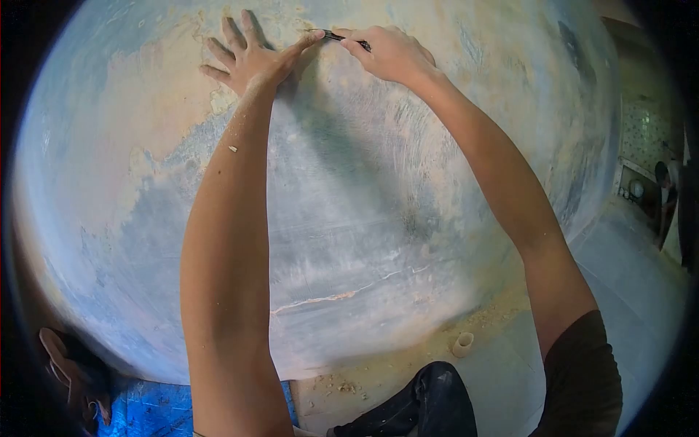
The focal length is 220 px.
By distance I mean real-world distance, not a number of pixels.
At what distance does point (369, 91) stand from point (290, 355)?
714mm

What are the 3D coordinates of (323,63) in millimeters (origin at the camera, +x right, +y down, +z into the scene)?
(-49, -240, 290)

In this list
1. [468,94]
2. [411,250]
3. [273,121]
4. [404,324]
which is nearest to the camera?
[273,121]

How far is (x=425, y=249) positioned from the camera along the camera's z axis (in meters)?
0.52

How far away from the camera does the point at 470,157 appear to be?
242mm

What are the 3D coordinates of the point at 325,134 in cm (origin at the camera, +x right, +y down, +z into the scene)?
(-4.7, -13.3, 34.5)

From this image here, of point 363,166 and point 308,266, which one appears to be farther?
point 308,266

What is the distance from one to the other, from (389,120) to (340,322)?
0.50m

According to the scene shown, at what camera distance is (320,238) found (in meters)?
0.42

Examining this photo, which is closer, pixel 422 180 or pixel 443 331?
pixel 422 180

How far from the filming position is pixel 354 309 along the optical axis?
54.7 cm

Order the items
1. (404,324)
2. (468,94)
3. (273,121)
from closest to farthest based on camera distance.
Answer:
(273,121) → (468,94) → (404,324)

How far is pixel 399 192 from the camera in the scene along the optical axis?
43.1 centimetres

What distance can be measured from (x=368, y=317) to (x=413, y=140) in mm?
467

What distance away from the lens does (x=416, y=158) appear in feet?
1.34

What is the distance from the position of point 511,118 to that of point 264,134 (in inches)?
22.68

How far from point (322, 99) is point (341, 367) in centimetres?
80.5

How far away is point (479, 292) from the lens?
73.7cm

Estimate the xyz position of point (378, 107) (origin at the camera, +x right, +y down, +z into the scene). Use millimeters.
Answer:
(41, -184, 347)

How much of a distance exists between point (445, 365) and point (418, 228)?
439 mm

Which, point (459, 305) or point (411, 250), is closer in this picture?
point (411, 250)

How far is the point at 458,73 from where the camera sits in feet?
1.14

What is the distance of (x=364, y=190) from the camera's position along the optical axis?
16.04 inches
